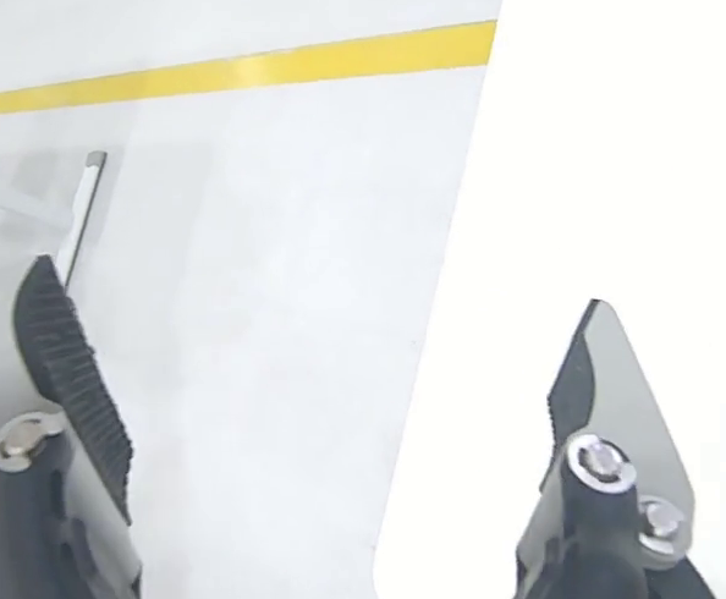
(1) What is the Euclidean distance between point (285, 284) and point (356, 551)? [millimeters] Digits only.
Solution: 562
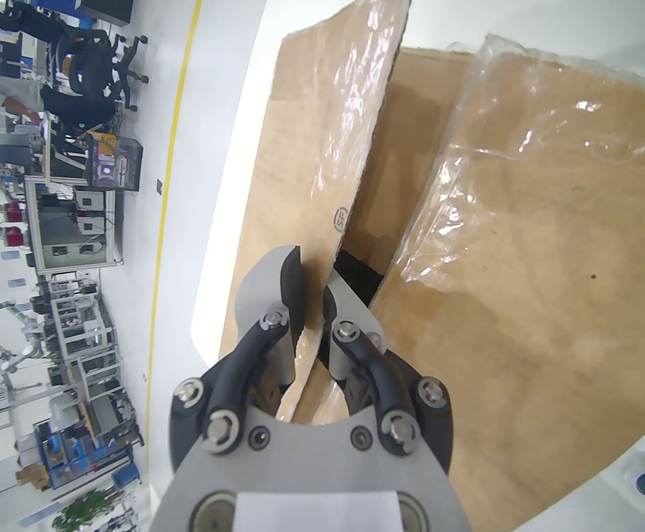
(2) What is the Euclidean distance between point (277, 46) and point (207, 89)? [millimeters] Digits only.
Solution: 1547
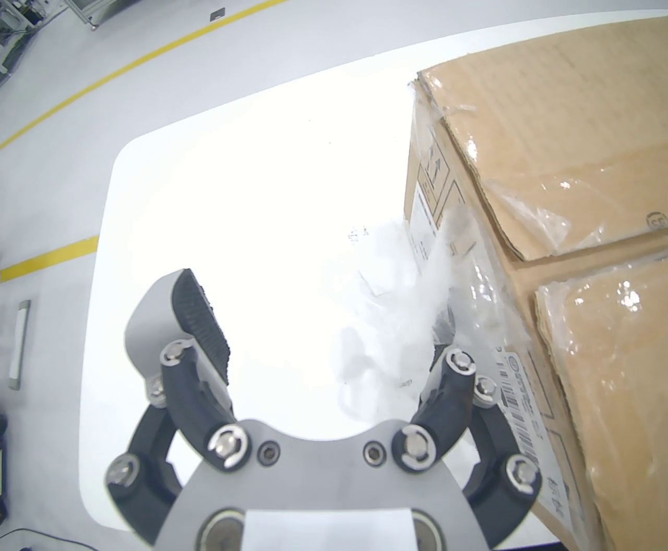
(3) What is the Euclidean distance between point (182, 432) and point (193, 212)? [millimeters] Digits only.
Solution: 354
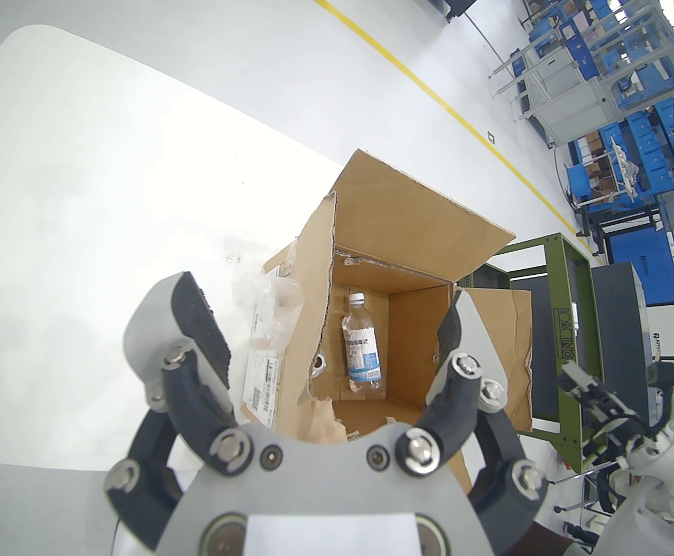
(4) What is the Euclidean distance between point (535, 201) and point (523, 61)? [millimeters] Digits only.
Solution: 1666
